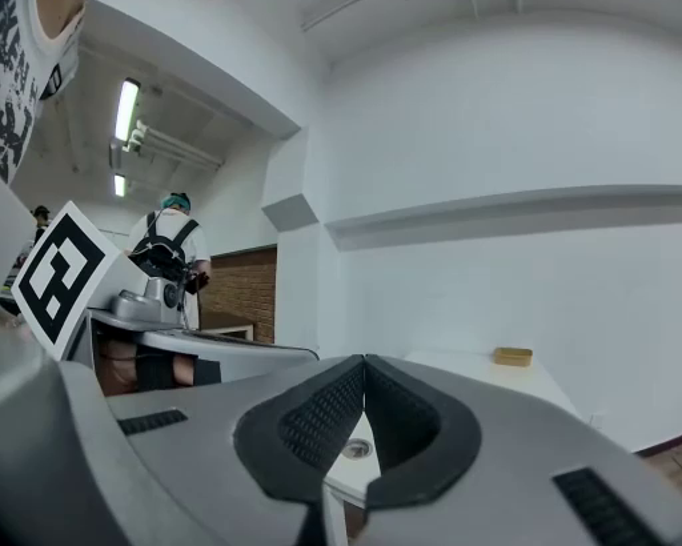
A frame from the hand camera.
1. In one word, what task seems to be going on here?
Grasping
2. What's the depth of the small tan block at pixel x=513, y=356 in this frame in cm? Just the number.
68
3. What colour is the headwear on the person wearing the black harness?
It is teal.
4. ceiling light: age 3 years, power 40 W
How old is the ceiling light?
The ceiling light is 3 years old.
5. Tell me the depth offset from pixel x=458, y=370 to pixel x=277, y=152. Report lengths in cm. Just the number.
65
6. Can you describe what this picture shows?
A wide-angle view past a grey gripper with dark jaws shows a white-walled room with a small block on a white surface, and people and other equipment on the left.
